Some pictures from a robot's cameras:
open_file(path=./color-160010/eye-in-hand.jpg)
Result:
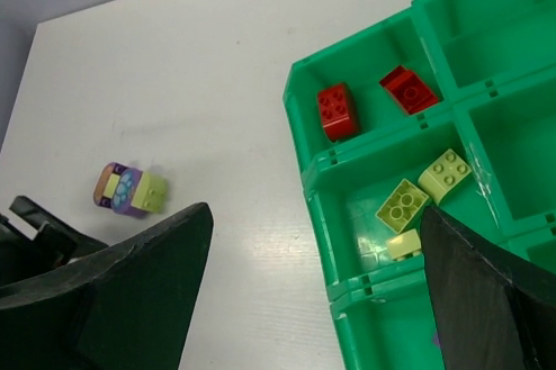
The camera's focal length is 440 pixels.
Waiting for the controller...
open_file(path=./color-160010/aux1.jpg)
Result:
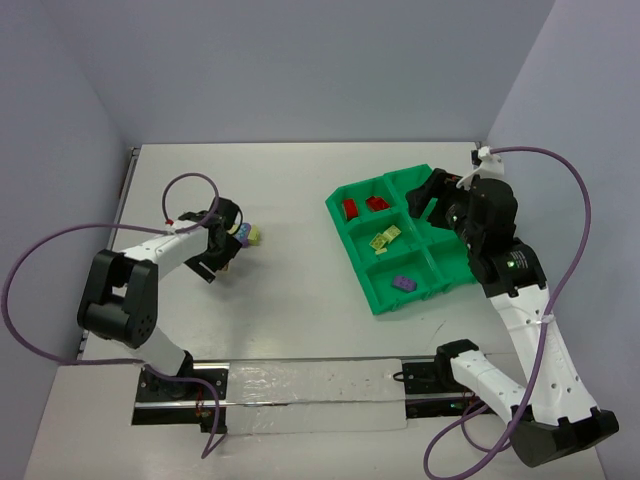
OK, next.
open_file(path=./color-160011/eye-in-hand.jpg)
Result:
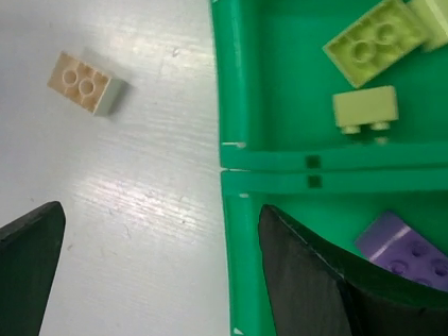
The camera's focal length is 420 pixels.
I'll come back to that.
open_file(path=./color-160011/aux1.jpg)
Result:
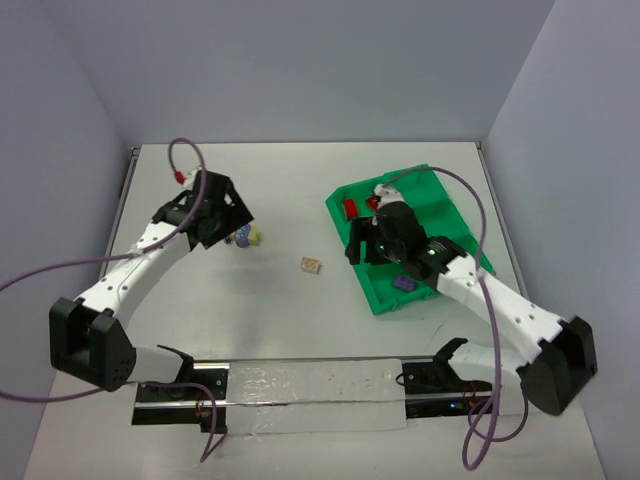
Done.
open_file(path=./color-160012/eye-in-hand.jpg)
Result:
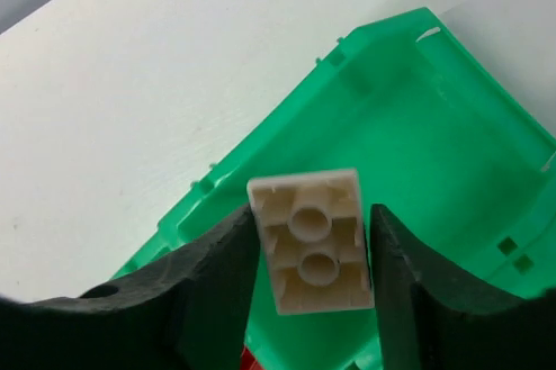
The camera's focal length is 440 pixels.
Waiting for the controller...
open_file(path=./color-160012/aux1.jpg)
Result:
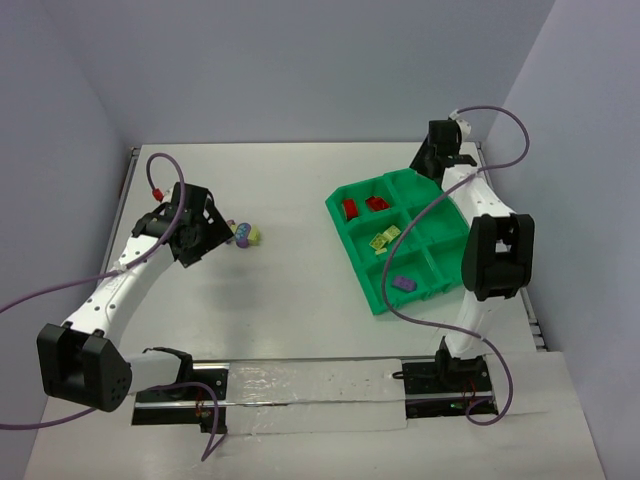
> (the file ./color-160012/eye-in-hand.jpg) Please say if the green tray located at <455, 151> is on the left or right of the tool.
right
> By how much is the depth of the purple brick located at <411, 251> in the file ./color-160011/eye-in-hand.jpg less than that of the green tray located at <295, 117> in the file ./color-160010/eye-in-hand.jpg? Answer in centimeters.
24.6
